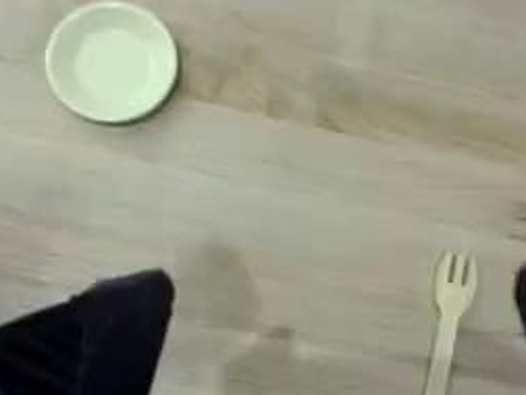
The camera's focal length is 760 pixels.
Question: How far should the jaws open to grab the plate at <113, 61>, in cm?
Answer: 7.9 cm

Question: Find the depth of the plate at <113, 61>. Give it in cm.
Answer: 47.7 cm

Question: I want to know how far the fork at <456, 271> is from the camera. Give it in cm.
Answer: 47.8 cm

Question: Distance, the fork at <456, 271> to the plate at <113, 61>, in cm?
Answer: 25.3 cm

